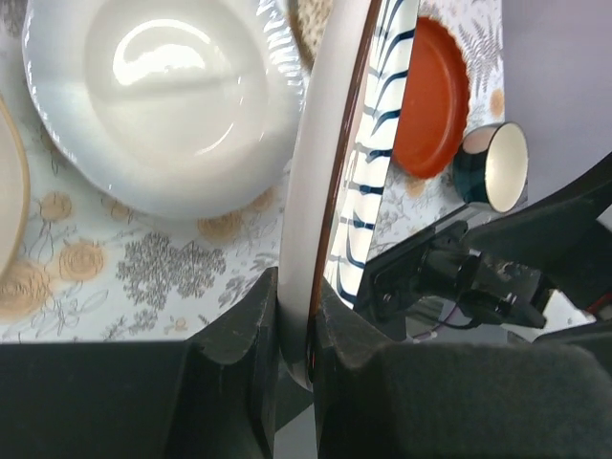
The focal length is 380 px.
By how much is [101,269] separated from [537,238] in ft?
0.99

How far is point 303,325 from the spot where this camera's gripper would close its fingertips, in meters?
0.05

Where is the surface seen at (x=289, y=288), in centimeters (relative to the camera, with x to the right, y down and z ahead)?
(-0.2, 1.5, 10.1)

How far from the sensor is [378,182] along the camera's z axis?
10.10 inches

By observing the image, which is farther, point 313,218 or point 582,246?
point 582,246

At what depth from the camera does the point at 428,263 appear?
1.525 feet

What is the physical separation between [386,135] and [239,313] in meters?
0.19

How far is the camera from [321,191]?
89 mm

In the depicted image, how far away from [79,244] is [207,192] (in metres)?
0.09

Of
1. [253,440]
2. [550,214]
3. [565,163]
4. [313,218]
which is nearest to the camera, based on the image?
[253,440]

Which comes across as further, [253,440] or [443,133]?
[443,133]

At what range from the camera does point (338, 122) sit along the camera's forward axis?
86mm

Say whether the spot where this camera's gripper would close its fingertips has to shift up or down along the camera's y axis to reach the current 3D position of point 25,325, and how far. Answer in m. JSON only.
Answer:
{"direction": "down", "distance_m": 0.042}

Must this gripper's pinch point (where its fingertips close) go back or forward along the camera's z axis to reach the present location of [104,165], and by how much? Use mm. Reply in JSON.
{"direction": "forward", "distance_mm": 73}

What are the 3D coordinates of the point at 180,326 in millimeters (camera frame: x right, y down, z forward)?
(-96, 76, 304)

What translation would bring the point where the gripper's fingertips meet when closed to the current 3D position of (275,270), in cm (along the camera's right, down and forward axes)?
(-0.7, -0.4, -0.8)

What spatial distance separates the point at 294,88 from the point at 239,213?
11.1 cm

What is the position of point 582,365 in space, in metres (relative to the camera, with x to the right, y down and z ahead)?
(0.025, 0.012, 0.032)

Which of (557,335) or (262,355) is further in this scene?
(557,335)

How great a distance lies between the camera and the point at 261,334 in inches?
3.26

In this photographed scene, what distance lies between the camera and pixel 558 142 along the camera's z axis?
1.866ft

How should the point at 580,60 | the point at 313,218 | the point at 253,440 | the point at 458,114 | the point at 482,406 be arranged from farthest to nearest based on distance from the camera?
the point at 580,60, the point at 458,114, the point at 313,218, the point at 253,440, the point at 482,406

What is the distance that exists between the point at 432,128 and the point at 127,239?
368 mm

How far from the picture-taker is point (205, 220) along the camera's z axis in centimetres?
30.3

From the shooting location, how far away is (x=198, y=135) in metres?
0.29

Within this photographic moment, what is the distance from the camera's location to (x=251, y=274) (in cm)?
33.8

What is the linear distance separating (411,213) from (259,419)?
1.399 feet
